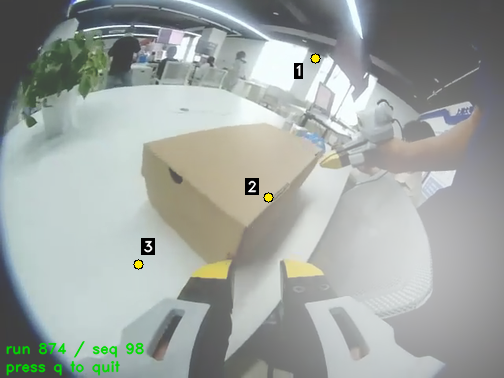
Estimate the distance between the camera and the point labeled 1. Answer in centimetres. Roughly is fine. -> 365 cm.
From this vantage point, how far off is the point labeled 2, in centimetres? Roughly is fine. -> 15 cm.
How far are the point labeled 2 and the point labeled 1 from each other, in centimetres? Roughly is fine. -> 547 cm.
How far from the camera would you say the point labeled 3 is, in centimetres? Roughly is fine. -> 14 cm.
